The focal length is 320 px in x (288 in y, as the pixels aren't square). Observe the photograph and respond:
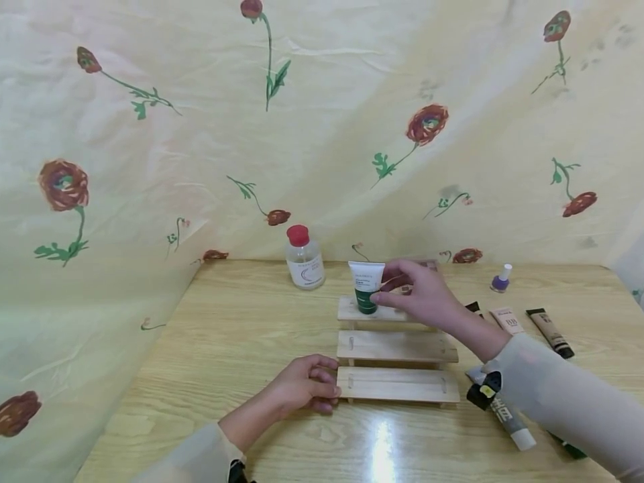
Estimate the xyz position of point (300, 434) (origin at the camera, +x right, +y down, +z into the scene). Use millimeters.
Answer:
(-34, 348, 522)

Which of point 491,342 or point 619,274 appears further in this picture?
point 619,274

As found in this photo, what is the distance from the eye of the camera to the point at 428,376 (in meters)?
0.517

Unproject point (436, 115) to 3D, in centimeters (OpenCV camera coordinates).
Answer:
(18.1, -22.0, 48.8)

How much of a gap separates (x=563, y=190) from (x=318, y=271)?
20.40 inches

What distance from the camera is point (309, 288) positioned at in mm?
739

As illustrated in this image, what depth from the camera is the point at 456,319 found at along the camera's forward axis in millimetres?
392

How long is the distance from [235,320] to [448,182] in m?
0.541

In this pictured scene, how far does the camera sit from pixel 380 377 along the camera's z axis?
53.1 cm

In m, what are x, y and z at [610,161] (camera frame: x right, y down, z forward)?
(0.491, -0.150, 0.497)

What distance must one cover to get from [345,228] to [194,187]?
0.323 m

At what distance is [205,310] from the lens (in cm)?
73.8

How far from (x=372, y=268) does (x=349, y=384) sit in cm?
23.0

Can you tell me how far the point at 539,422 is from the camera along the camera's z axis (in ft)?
1.084

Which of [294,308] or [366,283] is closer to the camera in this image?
[366,283]

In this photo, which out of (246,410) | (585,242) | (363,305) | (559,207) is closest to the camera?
(246,410)

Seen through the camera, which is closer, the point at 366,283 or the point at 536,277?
the point at 366,283

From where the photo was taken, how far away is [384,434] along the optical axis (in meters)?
0.488

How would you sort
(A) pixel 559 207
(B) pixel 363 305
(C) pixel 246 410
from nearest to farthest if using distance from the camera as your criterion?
(C) pixel 246 410
(B) pixel 363 305
(A) pixel 559 207

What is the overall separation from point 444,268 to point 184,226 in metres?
0.584

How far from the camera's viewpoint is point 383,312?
0.538 meters

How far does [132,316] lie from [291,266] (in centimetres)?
30.6

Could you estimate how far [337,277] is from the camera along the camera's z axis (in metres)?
0.775
